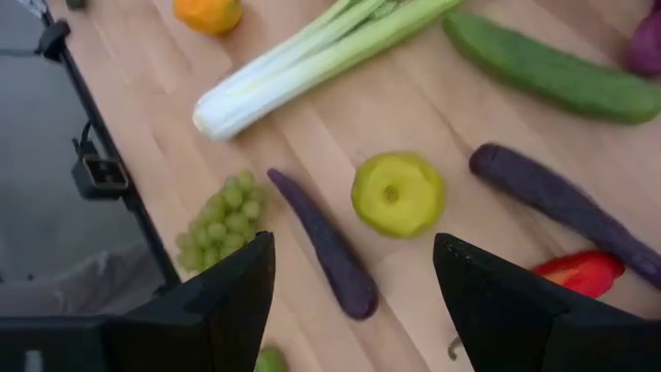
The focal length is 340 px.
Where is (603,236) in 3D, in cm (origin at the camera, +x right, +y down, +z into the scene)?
(19.7, 3.4, 23.6)

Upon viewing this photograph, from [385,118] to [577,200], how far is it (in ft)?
0.547

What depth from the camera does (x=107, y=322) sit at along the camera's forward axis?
0.036 metres

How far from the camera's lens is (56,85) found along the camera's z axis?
1.763 meters

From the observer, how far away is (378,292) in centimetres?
31.2

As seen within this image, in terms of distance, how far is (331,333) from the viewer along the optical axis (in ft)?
1.069

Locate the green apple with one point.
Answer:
[398, 193]

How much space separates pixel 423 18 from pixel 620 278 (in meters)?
0.260

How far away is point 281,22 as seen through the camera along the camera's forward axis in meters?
0.362

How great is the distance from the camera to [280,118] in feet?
1.169

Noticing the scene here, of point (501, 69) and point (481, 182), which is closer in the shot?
point (501, 69)

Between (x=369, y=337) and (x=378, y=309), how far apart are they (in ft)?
0.092

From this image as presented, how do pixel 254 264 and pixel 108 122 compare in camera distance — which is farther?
pixel 108 122

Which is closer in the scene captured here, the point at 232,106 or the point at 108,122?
the point at 232,106

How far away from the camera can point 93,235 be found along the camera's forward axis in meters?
1.608

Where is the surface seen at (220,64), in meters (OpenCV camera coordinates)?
(-0.124, -0.144, 0.387)

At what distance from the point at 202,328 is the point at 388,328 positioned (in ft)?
0.928

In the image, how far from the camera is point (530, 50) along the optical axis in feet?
0.829
